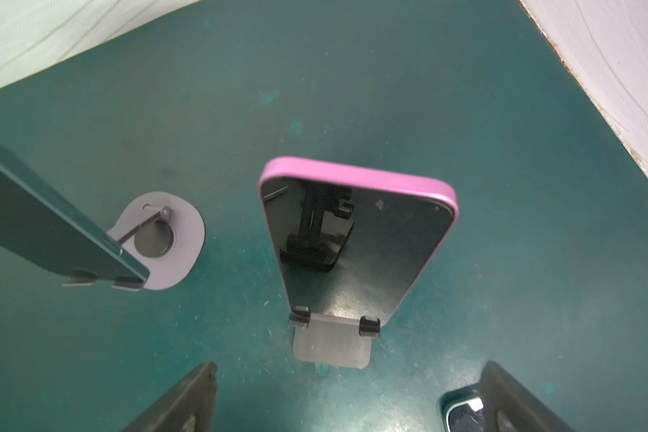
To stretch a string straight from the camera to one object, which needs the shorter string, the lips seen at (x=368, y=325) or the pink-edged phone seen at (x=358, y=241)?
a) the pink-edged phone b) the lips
a)
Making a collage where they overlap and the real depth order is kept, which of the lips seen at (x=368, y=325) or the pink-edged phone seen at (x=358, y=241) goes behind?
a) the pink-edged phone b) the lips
b)
